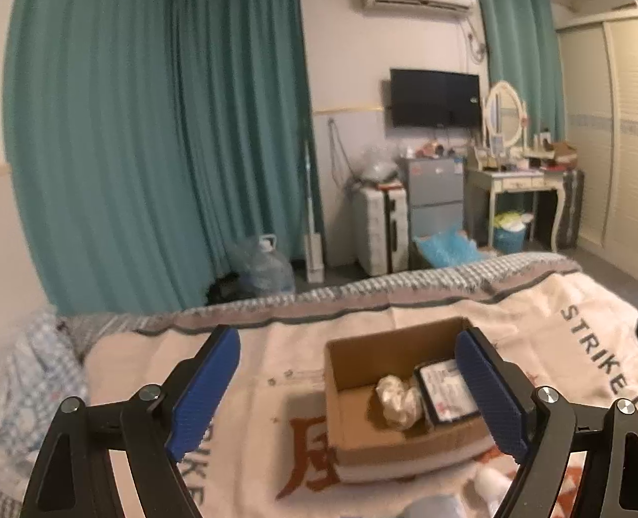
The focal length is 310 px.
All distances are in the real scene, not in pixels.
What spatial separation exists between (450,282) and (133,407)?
71.7 cm

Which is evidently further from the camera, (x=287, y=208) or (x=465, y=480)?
(x=287, y=208)

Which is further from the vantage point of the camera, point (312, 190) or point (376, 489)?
point (312, 190)

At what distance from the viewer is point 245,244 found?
6.973ft

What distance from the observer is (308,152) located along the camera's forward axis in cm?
211.1

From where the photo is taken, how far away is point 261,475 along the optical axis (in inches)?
13.77

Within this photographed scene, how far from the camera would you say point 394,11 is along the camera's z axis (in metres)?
1.680

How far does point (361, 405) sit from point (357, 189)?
167.0 cm

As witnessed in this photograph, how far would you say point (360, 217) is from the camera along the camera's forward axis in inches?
79.81

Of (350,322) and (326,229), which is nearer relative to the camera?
(350,322)

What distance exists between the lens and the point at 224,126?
1994 millimetres

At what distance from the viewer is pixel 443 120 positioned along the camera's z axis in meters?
1.971

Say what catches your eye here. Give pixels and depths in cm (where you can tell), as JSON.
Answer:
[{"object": "blue-patterned cloth", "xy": [32, 376]}, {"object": "open cardboard box", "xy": [348, 426], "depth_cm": 40.7}, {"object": "white label", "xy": [449, 391], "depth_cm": 36.7}, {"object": "small white plush", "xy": [491, 484], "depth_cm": 25.4}]

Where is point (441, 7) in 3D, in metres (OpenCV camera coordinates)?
(0.861, -1.847, 1.576)

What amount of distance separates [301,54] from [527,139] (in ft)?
6.294

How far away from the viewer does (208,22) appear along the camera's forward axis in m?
1.649

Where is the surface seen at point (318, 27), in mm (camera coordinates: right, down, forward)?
(-40, -1624, 1741)

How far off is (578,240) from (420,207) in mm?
1639
